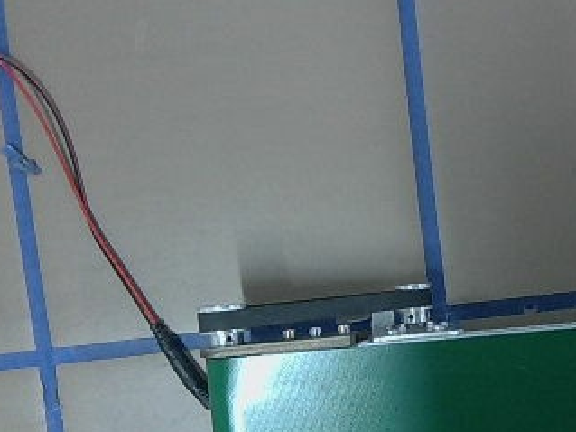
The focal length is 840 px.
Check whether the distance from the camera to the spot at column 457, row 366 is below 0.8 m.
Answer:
yep
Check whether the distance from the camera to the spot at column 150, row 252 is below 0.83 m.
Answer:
yep
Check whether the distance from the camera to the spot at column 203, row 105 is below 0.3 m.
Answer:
nope
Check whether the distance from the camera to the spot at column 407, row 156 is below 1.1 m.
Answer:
yep
